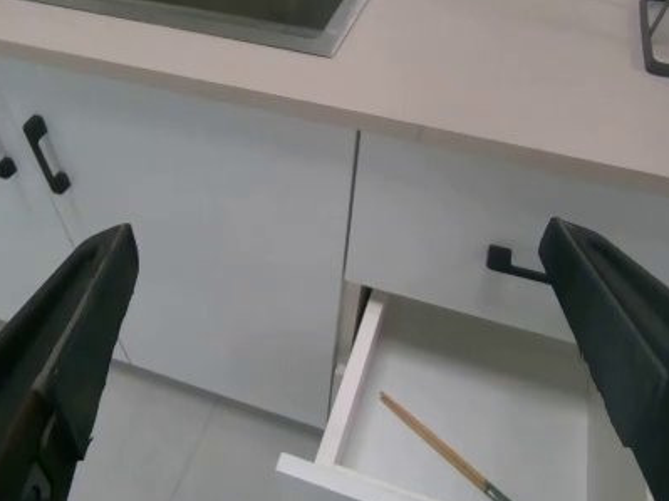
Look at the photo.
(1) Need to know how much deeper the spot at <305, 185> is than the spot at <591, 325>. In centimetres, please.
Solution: approx. 42.3 cm
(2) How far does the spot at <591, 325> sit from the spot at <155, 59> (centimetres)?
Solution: approx. 44.9 cm
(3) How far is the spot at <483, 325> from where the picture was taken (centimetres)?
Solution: approx. 81.5 cm
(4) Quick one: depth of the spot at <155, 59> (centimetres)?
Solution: approx. 46.5 cm
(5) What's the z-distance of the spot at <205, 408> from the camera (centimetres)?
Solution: approx. 104.5 cm
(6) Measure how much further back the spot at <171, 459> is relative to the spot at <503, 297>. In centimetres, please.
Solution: approx. 40.7 cm
